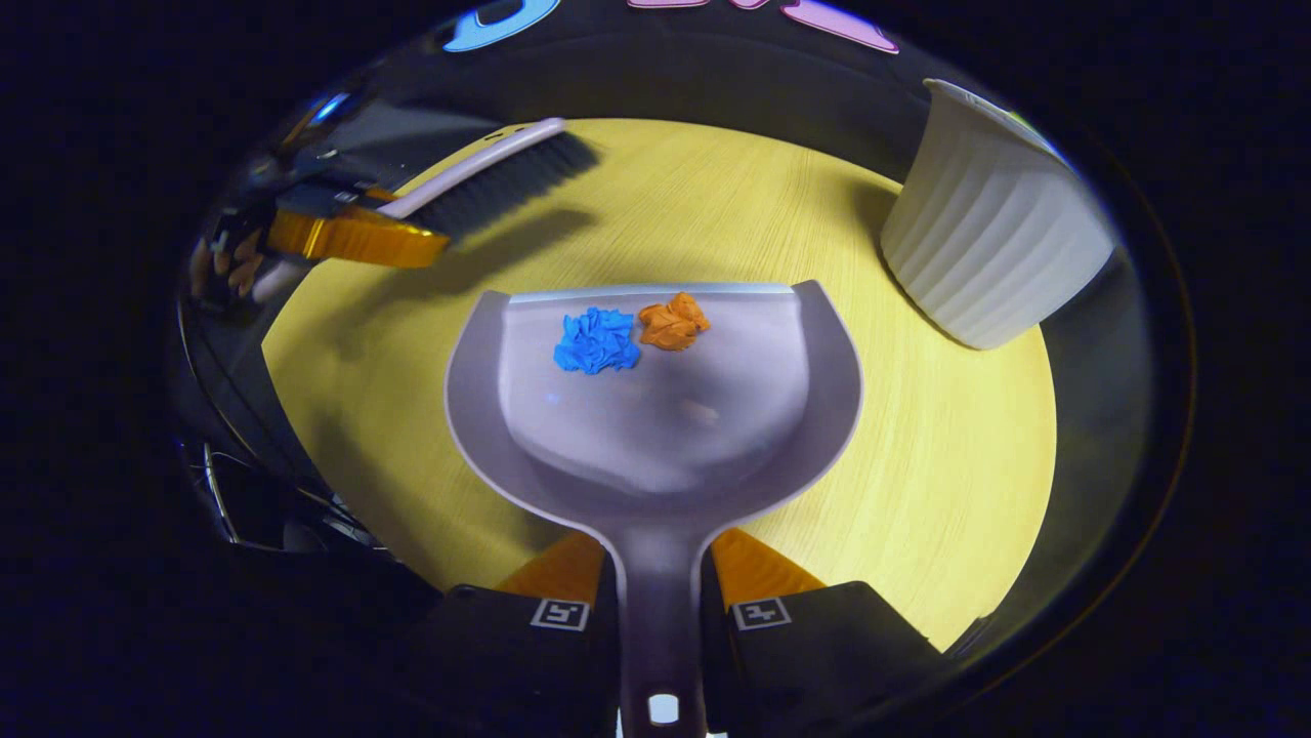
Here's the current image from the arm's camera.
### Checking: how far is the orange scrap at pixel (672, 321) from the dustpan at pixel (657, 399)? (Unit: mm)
44 mm

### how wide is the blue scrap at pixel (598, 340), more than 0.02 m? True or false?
True

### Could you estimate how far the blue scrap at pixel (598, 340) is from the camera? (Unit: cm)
16.4 cm

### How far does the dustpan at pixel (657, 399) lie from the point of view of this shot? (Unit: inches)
6.1 in

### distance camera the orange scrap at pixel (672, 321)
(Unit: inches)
6.3 in

